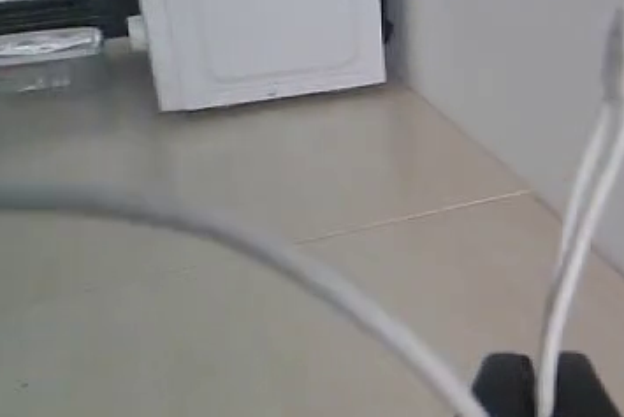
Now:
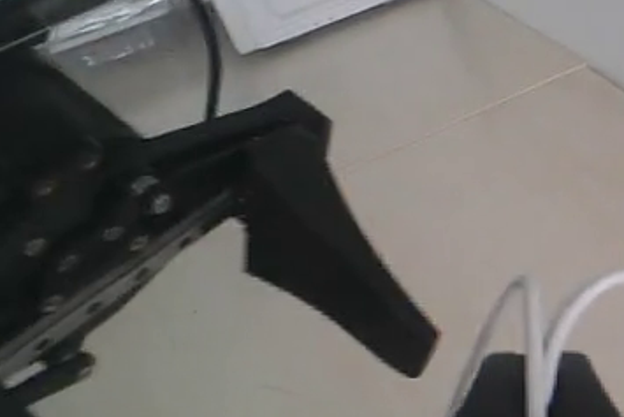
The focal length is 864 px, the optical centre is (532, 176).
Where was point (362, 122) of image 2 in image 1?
[281, 204]
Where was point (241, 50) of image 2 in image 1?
[164, 107]
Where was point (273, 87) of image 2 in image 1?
[187, 152]
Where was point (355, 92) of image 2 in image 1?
[280, 172]
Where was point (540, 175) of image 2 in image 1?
[466, 296]
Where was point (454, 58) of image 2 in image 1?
[393, 160]
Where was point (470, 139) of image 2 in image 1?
[395, 245]
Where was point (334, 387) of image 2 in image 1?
out of view
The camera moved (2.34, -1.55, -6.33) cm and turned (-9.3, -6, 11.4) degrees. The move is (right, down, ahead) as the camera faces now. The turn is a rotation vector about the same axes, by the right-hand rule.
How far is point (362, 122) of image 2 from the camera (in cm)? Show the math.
Same point in image 1: (281, 204)
Lens distortion: small
Without the rotation = (281, 204) rotated by (9.3, 6, -11.4) degrees = (372, 104)
Shift in y = 104 - 122 = -18 px
Pixels from centre = 104 - 176 = -72 px
Depth = (focal length * move down - pixels from centre * move ahead) / shift = (864 * (-1.55) - (-72) * (-6.33)) / (-18) = (-1339.2 - 455.76) / (-18) = -1794.96 / (-18) = 99.7 cm
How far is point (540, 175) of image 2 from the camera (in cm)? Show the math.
Same point in image 1: (466, 296)
Lens distortion: small
Without the rotation = (466, 296) rotated by (9.3, 6, -11.4) degrees = (567, 157)
Shift in x = 567 - 540 = 27 px
Pixels from centre = 567 - 532 = 35 px
Depth = (focal length * move right - pixels from centre * move ahead) / shift = (864 * 2.34 - 35 * (-6.33)) / 27 = (2021.76 - (-221.55)) / 27 = 2243.31 / 27 = 83.1 cm
